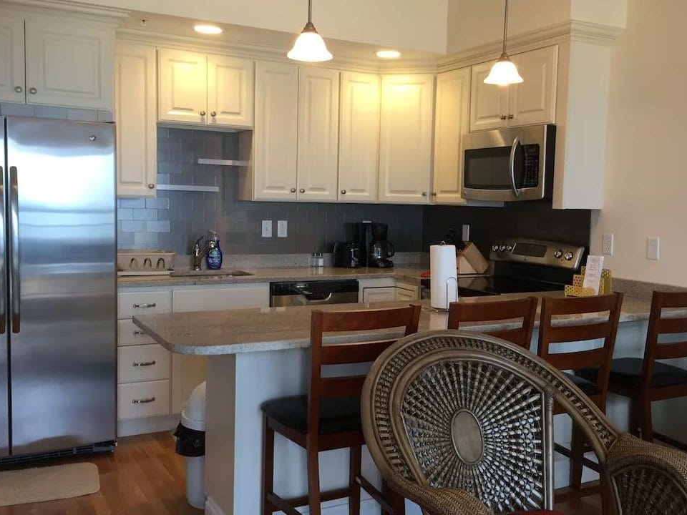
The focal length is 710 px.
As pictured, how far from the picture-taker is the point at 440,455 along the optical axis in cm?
195

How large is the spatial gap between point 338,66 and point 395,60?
1.28 feet

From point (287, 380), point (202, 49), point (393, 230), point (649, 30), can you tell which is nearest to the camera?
point (287, 380)

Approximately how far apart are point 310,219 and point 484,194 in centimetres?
139

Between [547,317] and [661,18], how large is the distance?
1863mm

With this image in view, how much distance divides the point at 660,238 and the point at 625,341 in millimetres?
559

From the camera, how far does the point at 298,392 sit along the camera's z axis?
102 inches

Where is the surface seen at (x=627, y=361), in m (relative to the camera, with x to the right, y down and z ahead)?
(1.31, 0.48, 3.22)

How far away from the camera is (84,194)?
141 inches

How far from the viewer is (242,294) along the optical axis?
4.24m

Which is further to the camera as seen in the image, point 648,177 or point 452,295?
point 648,177

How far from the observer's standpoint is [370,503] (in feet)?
9.07

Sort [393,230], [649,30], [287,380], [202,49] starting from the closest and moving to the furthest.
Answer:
[287,380] → [649,30] → [202,49] → [393,230]

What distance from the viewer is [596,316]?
9.51ft

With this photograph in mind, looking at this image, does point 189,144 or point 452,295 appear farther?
point 189,144

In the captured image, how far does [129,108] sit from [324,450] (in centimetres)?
256

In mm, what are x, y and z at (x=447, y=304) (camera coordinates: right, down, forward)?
(436, 196, 2948)

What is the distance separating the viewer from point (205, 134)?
15.3ft

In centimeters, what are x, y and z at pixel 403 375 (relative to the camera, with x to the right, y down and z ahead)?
(17, 32, 194)

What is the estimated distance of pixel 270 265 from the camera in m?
4.93

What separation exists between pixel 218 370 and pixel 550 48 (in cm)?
246

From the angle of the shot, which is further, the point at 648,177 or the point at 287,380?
the point at 648,177

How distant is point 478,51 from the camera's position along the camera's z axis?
14.1 feet
